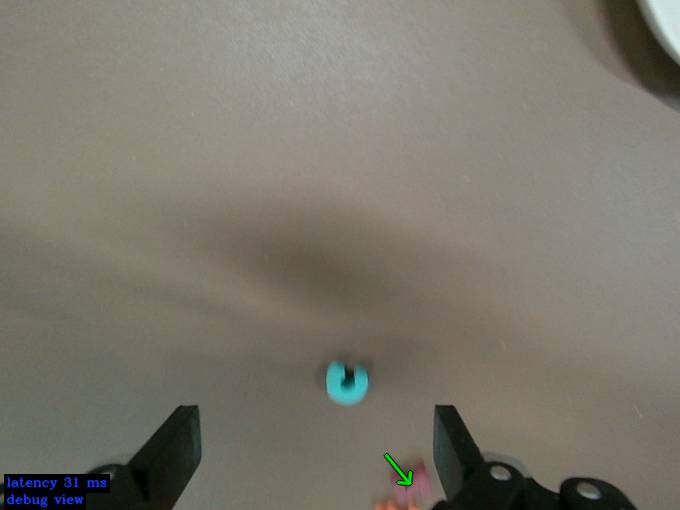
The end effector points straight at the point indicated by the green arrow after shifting 5.5 cm to the right and 9.9 cm down.
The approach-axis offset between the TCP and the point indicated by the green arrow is 10.4 cm.
